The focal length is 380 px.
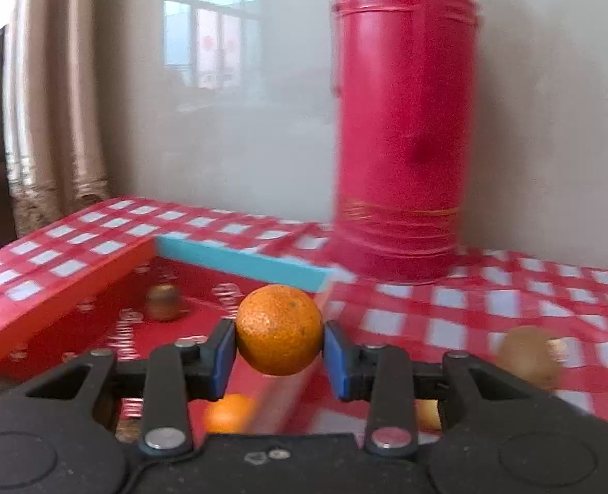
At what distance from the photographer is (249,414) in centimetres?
15.2

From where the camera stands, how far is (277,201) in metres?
0.56

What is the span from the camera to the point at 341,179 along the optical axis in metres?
0.38

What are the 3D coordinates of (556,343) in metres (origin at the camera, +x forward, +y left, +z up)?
(0.218, -0.176, -0.067)

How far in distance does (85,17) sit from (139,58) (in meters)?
0.13

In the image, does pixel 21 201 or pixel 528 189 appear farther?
pixel 21 201

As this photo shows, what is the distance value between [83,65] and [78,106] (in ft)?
0.24

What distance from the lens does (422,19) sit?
0.24 metres

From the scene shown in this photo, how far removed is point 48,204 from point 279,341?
63.5 centimetres

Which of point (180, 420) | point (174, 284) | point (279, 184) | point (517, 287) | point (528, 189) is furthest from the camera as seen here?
point (279, 184)

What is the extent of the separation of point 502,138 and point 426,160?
0.17 meters

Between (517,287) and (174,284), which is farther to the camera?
(517,287)

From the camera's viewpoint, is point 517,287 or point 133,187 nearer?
point 517,287

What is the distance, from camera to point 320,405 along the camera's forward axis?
228 mm

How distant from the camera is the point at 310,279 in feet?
0.91

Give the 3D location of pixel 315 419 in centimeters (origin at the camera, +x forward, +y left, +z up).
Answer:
(21.7, -0.8, -10.5)

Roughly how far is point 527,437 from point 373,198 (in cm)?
31.3

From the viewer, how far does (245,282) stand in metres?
0.30

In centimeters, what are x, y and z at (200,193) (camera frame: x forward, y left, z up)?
(60.7, 16.9, 8.7)

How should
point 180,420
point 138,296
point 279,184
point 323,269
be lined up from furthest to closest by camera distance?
1. point 279,184
2. point 138,296
3. point 323,269
4. point 180,420

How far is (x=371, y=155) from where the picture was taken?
0.34 meters

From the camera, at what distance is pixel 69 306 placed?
23.2 centimetres

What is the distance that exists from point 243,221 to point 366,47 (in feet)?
0.93
